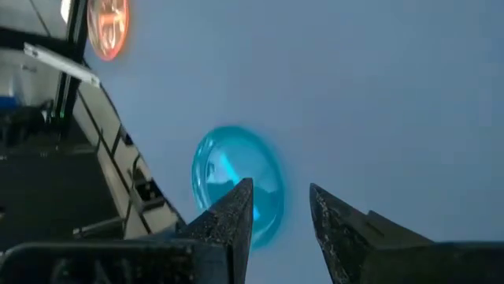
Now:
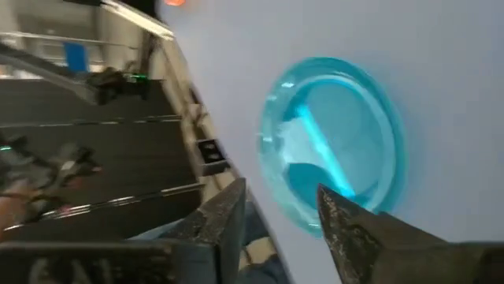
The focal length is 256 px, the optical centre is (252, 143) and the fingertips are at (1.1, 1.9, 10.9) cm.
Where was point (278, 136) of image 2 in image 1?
[205, 179]
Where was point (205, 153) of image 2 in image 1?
[147, 192]
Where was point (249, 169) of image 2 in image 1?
[184, 204]
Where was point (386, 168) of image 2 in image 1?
[274, 204]
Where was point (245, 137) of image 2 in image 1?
[180, 179]
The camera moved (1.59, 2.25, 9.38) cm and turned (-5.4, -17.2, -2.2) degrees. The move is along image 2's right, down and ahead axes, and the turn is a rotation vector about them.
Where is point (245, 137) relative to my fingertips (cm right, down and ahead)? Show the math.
Same point in image 1: (180, 179)
Lens distortion: small
Corrected for the turn = (180, 179) rotated by (5.4, 17.2, 2.2) degrees = (258, 152)
Shift in y = 152 - 137 = 15 px
Pixels from centre = 152 - 143 = 9 px
Depth = (focal length * move down - pixels from centre * move ahead) / shift = (256 * 2.25 - 9 * 9.38) / 15 = (576 - 84.42) / 15 = 491.58 / 15 = 32.8 cm
Right of the camera = (x - centre x) * depth / focal length = (245 - 252) * 32.8 / 256 = -0.9 cm
Down from the camera = (y - centre y) * depth / focal length = (137 - 143) * 32.8 / 256 = -0.8 cm
From the fingertips = (right, down, depth) - fingertips = (-0.9, -0.8, 32.8) - (1.1, 1.9, 10.9) = (-2.0, -2.7, 21.9) cm
Between the fingers? no
